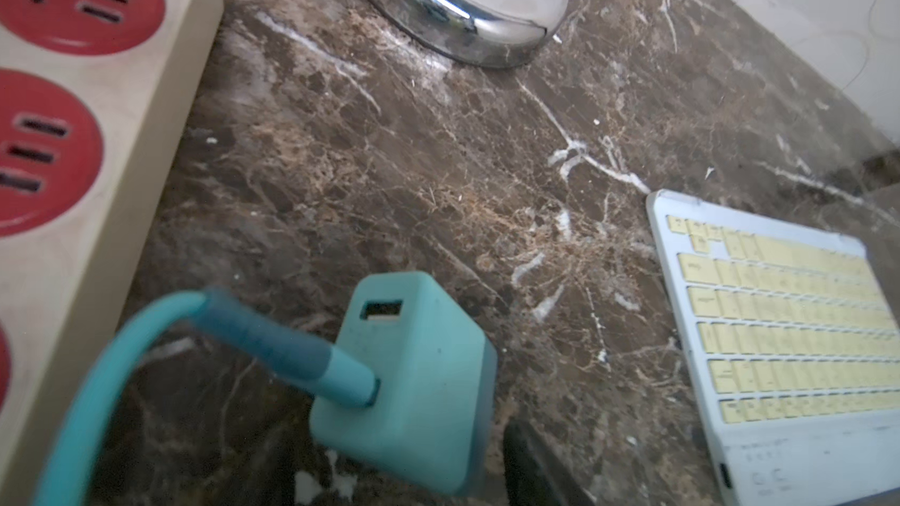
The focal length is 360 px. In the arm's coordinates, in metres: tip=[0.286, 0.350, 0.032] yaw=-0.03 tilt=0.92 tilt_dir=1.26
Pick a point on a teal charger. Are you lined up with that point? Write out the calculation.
Teal charger: at (409, 334)
Going straight down, the gripper lands at: (400, 438)
Gap right in the image ≈ -0.008 m (measured parallel to the ground, though from here the point appears right of the landing spot)
Gap up in the image ≈ 0.021 m
Image right, in the arm's axes = (cos(yaw), sin(yaw)) = (cos(-0.03), sin(-0.03)) = (1.000, -0.030)
Image up, in the arm's axes = (-sin(yaw), cos(yaw)) = (0.030, 1.000)
Move = gap right · image right + gap up · image up = -0.008 · (1.000, -0.030) + 0.021 · (0.030, 1.000) = (-0.007, 0.021) m
New position = tip + move = (0.286, 0.350) + (-0.007, 0.021) = (0.279, 0.371) m
Distance to move = √((-0.007)² + 0.021²) = 0.022 m
Lined up (within 0.02 m)? 0.022 ≥ 0.02, so no
